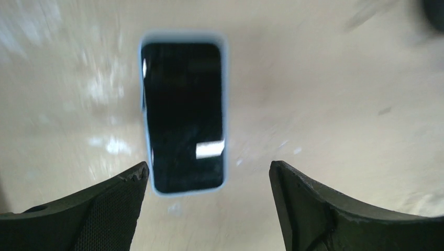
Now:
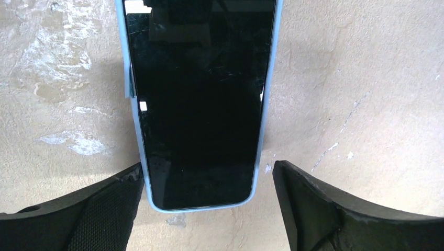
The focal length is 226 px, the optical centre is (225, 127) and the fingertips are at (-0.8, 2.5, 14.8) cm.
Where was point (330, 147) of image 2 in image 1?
[281, 144]
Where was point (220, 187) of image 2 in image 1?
[205, 173]
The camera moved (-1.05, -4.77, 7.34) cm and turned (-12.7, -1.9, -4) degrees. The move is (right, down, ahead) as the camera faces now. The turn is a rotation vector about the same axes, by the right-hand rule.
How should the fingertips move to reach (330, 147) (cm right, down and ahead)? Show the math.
Same point in image 1: (281, 144)
Lens distortion: small
Without the rotation = (281, 144) rotated by (12.7, 1.9, 4) degrees = (290, 98)
Shift in y = 98 - 147 = -49 px
Pixels from centre = 98 - 127 = -29 px
Depth = (focal length * move down - pixels from centre * move ahead) / shift = (226 * (-4.77) - (-29) * 7.34) / (-49) = (-1078.02 - (-212.86)) / (-49) = -865.16 / (-49) = 17.7 cm
Right of the camera = (x - centre x) * depth / focal length = (330 - 225) * 17.7 / 226 = 8.2 cm
Down from the camera = (y - centre y) * depth / focal length = (147 - 127) * 17.7 / 226 = 1.6 cm
Offset = (right, down, depth) - fingertips = (8.2, 1.6, 17.7) - (-0.8, 2.5, 14.8) = (9.0, -0.9, 2.9) cm
Between the fingers? no
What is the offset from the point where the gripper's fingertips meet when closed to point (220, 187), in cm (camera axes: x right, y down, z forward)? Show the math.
Same point in image 1: (205, 173)
Lens distortion: small
Without the rotation = (205, 173) rotated by (12.7, 1.9, 4) degrees = (212, 121)
Shift in y = 121 - 187 = -66 px
Pixels from centre = 121 - 127 = -6 px
Depth = (focal length * move down - pixels from centre * move ahead) / shift = (226 * (-4.77) - (-6) * 7.34) / (-66) = (-1078.02 - (-44.04)) / (-66) = -1033.98 / (-66) = 15.7 cm
Right of the camera = (x - centre x) * depth / focal length = (220 - 225) * 15.7 / 226 = -0.3 cm
Down from the camera = (y - centre y) * depth / focal length = (187 - 127) * 15.7 / 226 = 4.2 cm
Offset = (right, down, depth) - fingertips = (-0.3, 4.2, 15.7) - (-0.8, 2.5, 14.8) = (0.5, 1.7, 0.9) cm
Between the fingers? no
